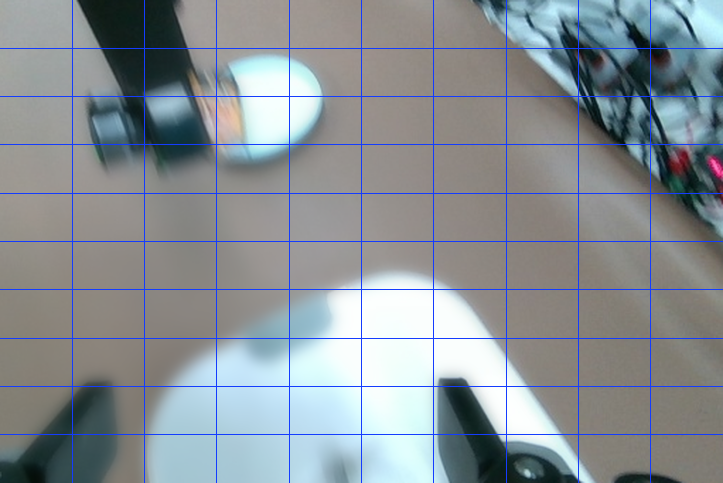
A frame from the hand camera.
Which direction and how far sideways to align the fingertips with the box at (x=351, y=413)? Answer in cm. 3.8 cm right
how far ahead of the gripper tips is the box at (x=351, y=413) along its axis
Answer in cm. 17.1 cm
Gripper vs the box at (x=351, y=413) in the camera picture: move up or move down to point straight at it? Down
